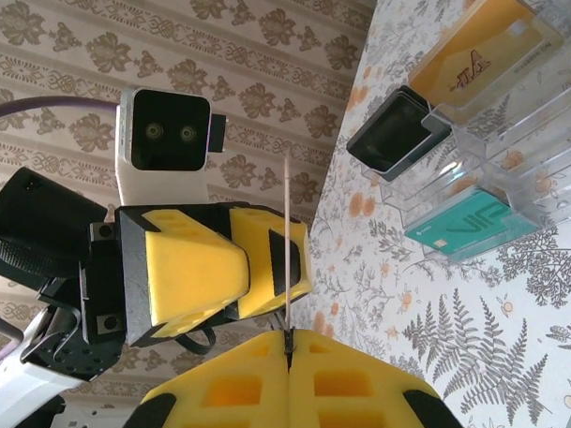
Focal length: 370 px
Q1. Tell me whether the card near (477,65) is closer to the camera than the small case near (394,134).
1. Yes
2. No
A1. 1

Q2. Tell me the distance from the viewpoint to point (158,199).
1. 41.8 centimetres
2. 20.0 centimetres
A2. 2

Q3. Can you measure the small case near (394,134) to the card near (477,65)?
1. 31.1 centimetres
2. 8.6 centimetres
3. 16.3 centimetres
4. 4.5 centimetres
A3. 2

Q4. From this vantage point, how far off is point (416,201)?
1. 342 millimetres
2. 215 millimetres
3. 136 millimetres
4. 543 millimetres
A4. 1

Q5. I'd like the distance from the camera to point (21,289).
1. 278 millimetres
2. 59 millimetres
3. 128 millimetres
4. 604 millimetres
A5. 4

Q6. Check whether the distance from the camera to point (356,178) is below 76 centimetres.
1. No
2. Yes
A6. 2

